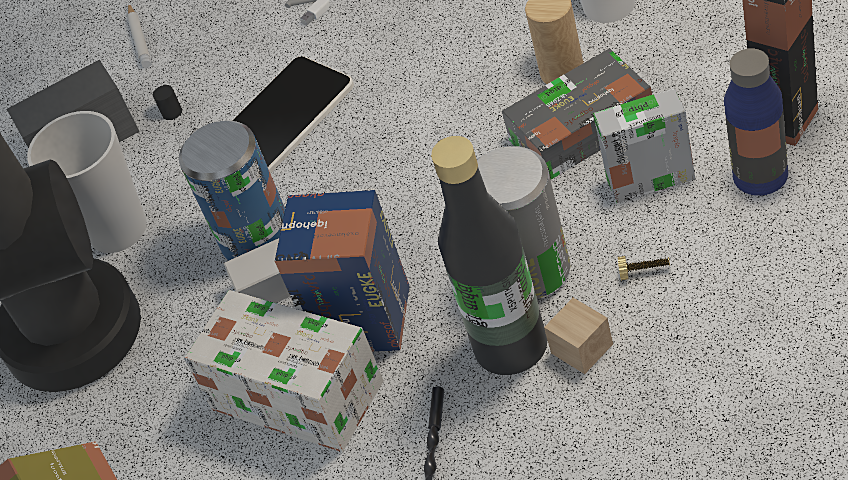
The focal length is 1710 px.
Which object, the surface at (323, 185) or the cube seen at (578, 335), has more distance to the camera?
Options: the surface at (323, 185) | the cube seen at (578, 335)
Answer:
the surface at (323, 185)
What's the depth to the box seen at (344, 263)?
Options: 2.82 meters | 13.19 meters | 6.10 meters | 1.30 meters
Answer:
1.30 meters
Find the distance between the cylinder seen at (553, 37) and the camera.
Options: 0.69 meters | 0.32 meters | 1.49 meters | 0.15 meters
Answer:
1.49 meters
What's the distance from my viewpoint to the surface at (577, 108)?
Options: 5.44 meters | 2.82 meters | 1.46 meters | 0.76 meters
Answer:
1.46 meters
